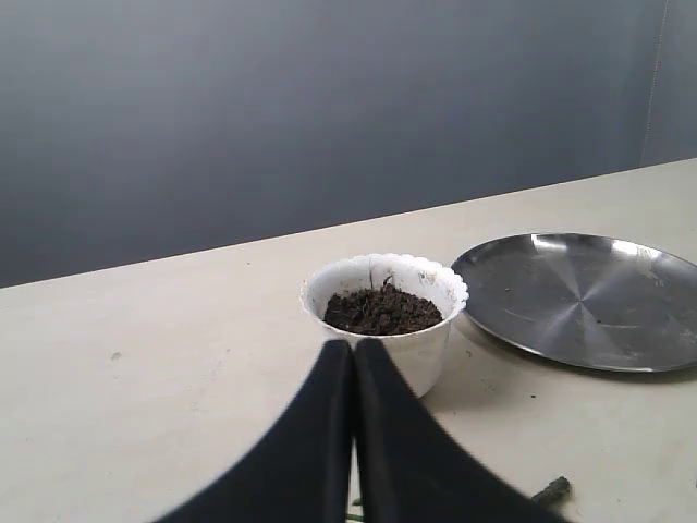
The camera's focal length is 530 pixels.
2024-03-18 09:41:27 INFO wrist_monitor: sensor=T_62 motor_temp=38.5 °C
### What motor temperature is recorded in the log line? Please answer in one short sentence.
The recorded motor temperature is 38.5 °C.

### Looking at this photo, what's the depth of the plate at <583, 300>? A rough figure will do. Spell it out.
Fifty-four centimetres.

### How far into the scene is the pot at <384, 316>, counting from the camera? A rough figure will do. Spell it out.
Forty-five centimetres.

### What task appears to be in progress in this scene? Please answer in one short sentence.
The task appears to involve potting or handling a plant.

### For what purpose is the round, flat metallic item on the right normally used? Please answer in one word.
Serving

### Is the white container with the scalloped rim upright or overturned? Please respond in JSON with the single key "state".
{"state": "upright"}

